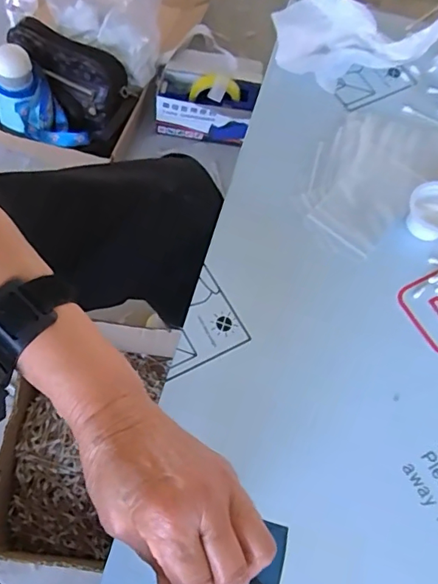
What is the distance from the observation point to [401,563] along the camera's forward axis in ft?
1.216

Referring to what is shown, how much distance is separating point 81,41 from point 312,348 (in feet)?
2.704

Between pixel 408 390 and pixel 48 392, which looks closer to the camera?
pixel 48 392

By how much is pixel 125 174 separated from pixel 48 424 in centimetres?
46.0

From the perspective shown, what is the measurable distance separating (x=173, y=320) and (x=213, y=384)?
0.336m

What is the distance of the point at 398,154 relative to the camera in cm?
54.0

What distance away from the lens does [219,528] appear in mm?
237

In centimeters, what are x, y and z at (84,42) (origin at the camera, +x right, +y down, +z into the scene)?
(-27.0, -47.3, 96.3)

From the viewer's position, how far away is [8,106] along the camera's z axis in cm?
91.5

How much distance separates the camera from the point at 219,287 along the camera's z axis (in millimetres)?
448

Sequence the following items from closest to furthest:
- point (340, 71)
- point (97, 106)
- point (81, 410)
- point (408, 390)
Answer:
point (81, 410), point (408, 390), point (340, 71), point (97, 106)

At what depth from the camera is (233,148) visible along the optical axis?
3.637ft

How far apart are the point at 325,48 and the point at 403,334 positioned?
318mm

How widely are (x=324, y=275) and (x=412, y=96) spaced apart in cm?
24.6

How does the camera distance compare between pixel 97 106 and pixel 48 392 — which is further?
pixel 97 106

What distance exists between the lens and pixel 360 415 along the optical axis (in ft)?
1.362

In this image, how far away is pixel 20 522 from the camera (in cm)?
67.6

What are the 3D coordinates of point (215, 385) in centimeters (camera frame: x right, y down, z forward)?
(-0.7, 8.2, 41.3)

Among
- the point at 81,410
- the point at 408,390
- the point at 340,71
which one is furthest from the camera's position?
the point at 340,71

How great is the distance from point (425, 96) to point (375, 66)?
0.062 meters

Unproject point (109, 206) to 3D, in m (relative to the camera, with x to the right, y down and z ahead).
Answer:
(-0.102, -0.074, 0.437)

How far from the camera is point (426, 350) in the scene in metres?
0.449
